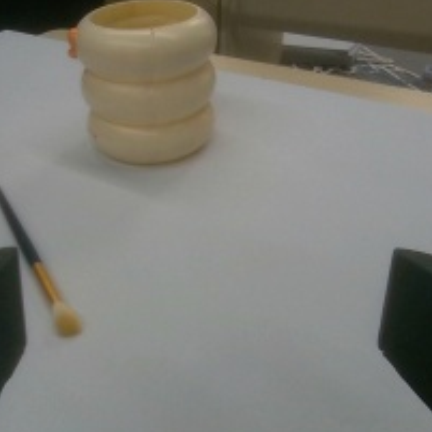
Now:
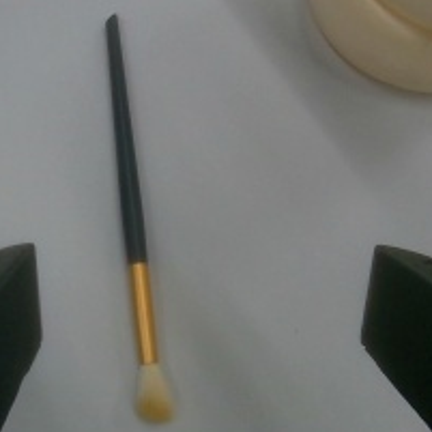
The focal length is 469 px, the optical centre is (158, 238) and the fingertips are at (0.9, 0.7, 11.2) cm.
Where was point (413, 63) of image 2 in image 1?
[151, 143]
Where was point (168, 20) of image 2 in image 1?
[26, 177]
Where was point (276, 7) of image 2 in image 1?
[82, 156]
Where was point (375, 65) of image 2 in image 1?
[137, 154]
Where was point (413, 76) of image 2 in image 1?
[157, 150]
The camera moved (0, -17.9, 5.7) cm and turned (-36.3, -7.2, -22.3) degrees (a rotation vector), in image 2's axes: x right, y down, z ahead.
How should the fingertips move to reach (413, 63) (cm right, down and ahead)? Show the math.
Match in image 1: (151, 143)
Lens distortion: small
Corrected for the turn = (151, 143) rotated by (36.3, 7.2, 22.3) degrees = (352, -250)
Disparity in y = -250 - 63 = -313 px
Pixels from centre = -250 - 238 = -488 px
Depth = (focal length * move down - pixels from centre * move ahead) / disparity = (469 * (-17.9) - (-488) * 5.7) / (-313) = (-8395.1 - (-2781.6)) / (-313) = -5613.5 / (-313) = 17.9 cm
Right of the camera = (x - centre x) * depth / focal length = (413 - 158) * 17.9 / 469 = 9.7 cm
Down from the camera = (y - centre y) * depth / focal length = (63 - 238) * 17.9 / 469 = -6.7 cm
Offset = (right, down, depth) - fingertips = (9.7, -6.7, 17.9) - (0.9, 0.7, 11.2) = (8.8, -7.4, 6.7) cm
Would closing now pinch that exact spot? no
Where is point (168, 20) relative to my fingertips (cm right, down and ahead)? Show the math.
Match in image 1: (26, 177)
Lens distortion: small
Corrected for the turn = (26, 177) rotated by (36.3, 7.2, 22.3) degrees = (167, -254)
Disparity in y = -254 - 20 = -274 px
Pixels from centre = -254 - 238 = -492 px
Depth = (focal length * move down - pixels from centre * move ahead) / disparity = (469 * (-17.9) - (-492) * 5.7) / (-274) = (-8395.1 - (-2804.4)) / (-274) = -5590.7 / (-274) = 20.4 cm
Right of the camera = (x - centre x) * depth / focal length = (168 - 158) * 20.4 / 469 = 0.4 cm
Down from the camera = (y - centre y) * depth / focal length = (20 - 238) * 20.4 / 469 = -9.5 cm
Offset = (right, down, depth) - fingertips = (0.4, -9.5, 20.4) - (0.9, 0.7, 11.2) = (-0.5, -10.2, 9.2) cm
Would closing now pinch that exact spot? no
